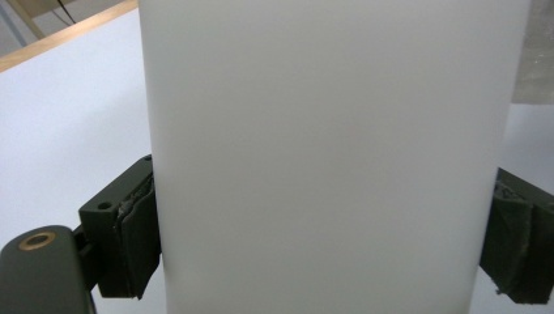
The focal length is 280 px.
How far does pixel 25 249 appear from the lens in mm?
59

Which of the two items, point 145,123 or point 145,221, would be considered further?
point 145,123

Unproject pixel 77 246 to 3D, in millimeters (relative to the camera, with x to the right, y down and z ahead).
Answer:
(-47, 21, 67)

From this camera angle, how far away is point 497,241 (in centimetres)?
7.0

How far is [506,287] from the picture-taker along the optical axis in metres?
0.071

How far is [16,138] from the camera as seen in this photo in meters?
0.218

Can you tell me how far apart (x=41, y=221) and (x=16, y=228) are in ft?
0.046

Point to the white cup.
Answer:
[333, 157]

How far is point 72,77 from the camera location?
0.260 metres

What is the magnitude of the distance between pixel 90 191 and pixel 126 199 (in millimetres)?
137

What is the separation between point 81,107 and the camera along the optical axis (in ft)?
0.759

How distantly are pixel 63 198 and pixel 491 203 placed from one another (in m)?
0.219

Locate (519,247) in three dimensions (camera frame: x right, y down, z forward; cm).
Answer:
(5.7, 2.1, 6.6)

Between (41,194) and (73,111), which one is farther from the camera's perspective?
(73,111)

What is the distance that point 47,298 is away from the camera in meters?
0.048

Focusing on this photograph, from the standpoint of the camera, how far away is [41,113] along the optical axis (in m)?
0.233

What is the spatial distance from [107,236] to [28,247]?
0.048 feet

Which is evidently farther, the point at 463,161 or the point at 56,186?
the point at 56,186
